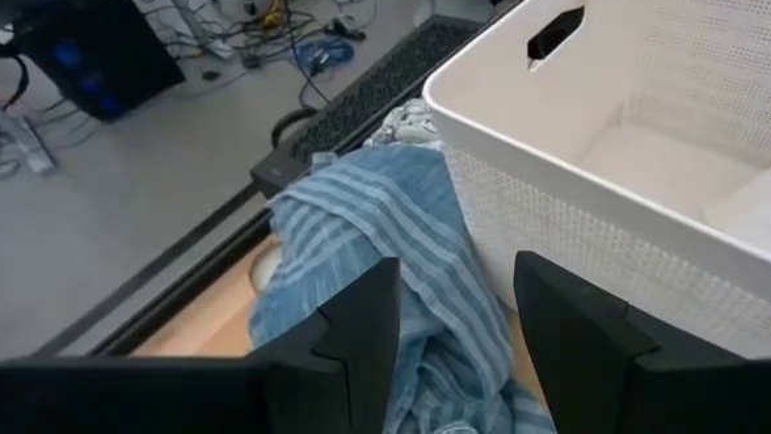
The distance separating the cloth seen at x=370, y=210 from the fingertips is 20.1 cm.
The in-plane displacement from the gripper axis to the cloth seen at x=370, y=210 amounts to 4.4 cm to the left and 5.5 cm down.
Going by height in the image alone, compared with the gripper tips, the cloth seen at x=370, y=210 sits higher.
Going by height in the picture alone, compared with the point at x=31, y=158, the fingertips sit lower.
